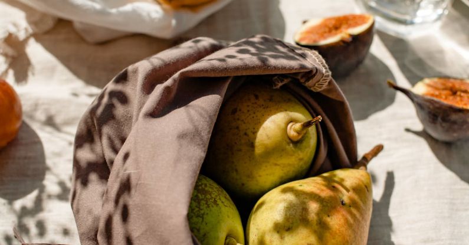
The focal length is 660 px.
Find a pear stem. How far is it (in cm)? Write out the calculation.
Location: (301, 128)
Edges: (288, 135), (321, 117)
Apparent span = √((321 − 288)² + (135 − 117)²) = 38 px
True span ≈ 2.2 cm
Depth = focal length × true span ÷ apparent span = 660 × 2.2 ÷ 38 = 38.2 cm
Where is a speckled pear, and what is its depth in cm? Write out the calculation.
Location: (261, 141)
Edges: (224, 187), (294, 97)
Apparent span = √((294 − 224)² + (187 − 97)²) = 114 px
True span ≈ 6.6 cm
Depth = focal length × true span ÷ apparent span = 660 × 6.6 ÷ 114 = 38.2 cm
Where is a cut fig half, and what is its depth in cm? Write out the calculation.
Location: (338, 40)
Edges: (294, 38), (371, 41)
Apparent span = √((371 − 294)² + (41 − 38)²) = 77 px
True span ≈ 5.6 cm
Depth = focal length × true span ÷ apparent span = 660 × 5.6 ÷ 77 = 48.0 cm
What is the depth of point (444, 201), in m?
0.441
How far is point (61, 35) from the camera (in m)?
0.519
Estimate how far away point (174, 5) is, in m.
0.501
